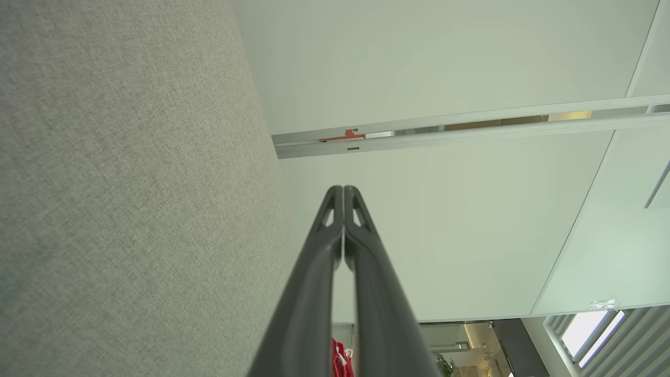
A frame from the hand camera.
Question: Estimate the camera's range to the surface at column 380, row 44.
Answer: approximately 0.62 m

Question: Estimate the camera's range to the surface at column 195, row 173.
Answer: approximately 0.22 m

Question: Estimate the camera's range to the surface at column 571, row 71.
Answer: approximately 0.63 m

